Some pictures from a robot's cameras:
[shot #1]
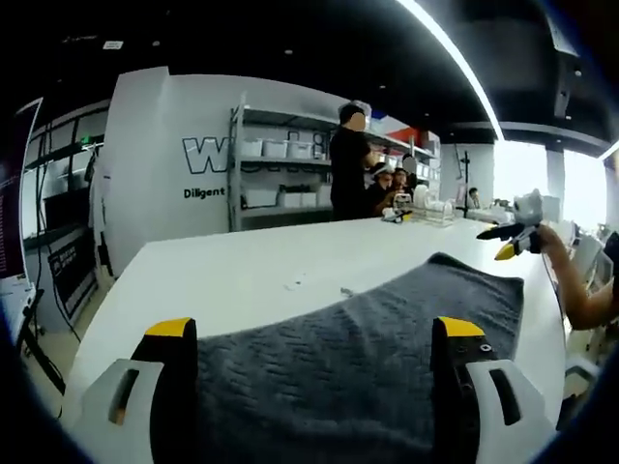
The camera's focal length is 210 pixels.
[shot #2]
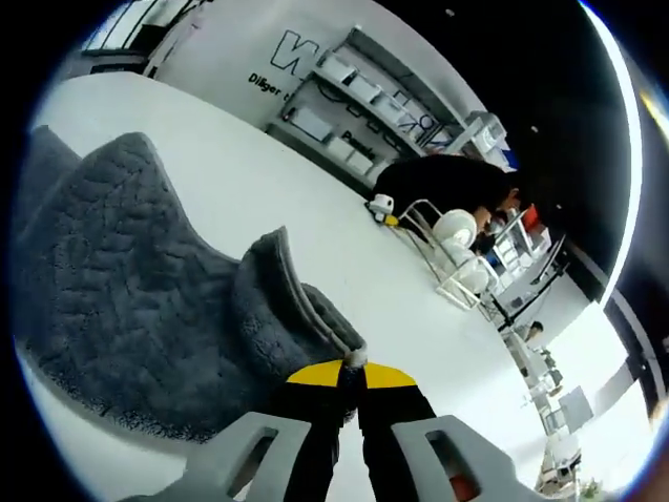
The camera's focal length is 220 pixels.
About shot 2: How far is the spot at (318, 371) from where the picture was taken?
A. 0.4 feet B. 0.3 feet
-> B. 0.3 feet
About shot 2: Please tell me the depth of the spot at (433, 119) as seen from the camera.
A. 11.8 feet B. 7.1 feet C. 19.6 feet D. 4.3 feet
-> B. 7.1 feet
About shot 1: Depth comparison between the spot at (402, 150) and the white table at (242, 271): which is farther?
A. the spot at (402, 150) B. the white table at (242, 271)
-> A. the spot at (402, 150)
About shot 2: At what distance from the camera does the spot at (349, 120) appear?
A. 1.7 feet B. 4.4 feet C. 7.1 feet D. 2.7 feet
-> C. 7.1 feet
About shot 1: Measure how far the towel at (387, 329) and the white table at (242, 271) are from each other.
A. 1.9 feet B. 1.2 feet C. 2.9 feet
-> B. 1.2 feet
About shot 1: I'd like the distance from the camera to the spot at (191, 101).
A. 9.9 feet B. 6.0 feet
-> B. 6.0 feet
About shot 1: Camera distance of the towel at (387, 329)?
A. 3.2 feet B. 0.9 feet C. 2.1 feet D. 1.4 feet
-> B. 0.9 feet
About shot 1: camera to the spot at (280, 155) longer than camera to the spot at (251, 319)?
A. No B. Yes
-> B. Yes
